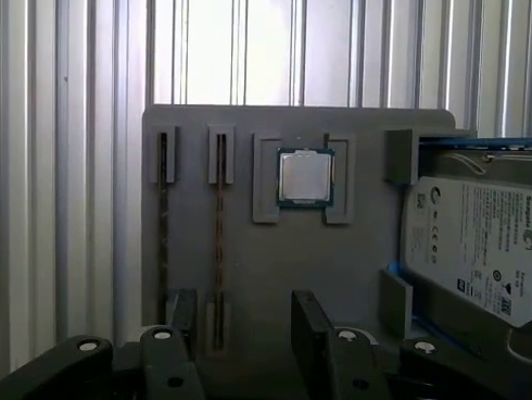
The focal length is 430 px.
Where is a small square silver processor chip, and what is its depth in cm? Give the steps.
Position in the image: (304, 167)
Endpoints: (305, 149), (305, 207)
Size in pixels = 207 - 149 = 58 px
Physical size: about 3.7 cm
Distance from the camera = focal length * physical size / size in pixels = 430 * 3.7 / 58 = 27.4 cm
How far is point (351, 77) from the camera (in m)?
0.285
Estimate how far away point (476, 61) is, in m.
0.286
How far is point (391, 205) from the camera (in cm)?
28.1
